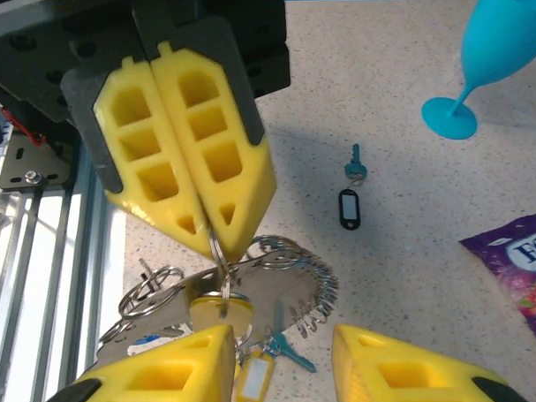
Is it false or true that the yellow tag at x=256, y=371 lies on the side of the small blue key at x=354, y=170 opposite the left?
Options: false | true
false

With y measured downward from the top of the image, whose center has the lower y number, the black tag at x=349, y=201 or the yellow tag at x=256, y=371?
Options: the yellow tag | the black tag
the black tag

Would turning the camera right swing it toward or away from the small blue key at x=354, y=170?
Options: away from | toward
toward

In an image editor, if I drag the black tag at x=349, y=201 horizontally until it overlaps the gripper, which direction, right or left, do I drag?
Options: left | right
left

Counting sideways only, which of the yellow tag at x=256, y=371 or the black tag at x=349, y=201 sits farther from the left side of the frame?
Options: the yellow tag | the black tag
the black tag

